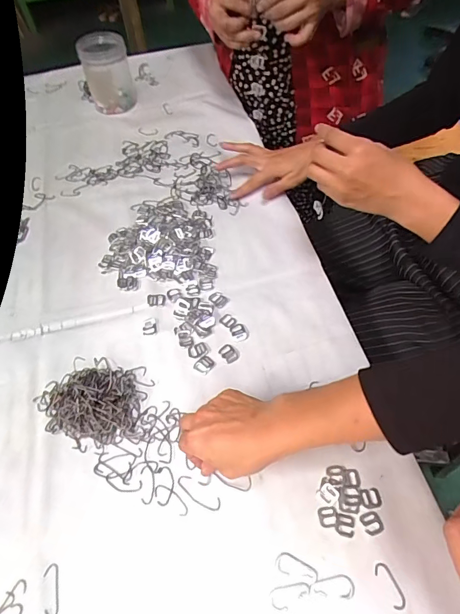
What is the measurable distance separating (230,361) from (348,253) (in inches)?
13.14

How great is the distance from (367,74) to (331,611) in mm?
843

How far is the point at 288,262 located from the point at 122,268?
0.776 feet

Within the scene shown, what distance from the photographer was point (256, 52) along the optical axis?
0.77m

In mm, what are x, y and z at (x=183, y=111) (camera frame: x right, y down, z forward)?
(-93, -390, 809)

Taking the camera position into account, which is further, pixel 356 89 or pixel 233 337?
pixel 356 89

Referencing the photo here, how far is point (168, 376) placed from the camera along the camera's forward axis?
479mm

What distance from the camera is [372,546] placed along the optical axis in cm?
36.9

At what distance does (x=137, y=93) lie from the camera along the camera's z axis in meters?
0.88

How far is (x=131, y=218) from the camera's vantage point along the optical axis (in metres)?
0.64

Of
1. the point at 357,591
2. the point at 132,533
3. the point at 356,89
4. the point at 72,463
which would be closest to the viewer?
the point at 357,591

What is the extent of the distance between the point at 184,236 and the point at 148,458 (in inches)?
12.05

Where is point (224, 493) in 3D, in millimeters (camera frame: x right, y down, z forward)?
(-5, 185, 402)

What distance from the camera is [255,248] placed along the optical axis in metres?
0.59

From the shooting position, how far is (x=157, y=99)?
0.84m

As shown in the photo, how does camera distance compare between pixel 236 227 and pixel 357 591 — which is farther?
pixel 236 227

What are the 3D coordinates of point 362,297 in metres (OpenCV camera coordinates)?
(0.233, -0.017, 0.710)

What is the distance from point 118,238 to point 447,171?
0.51 meters

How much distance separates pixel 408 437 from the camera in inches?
12.11

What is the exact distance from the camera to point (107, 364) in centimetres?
48.8

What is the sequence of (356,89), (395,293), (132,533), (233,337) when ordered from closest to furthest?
(132,533) → (233,337) → (395,293) → (356,89)

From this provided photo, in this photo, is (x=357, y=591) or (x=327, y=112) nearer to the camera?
(x=357, y=591)

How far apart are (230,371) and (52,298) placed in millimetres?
273
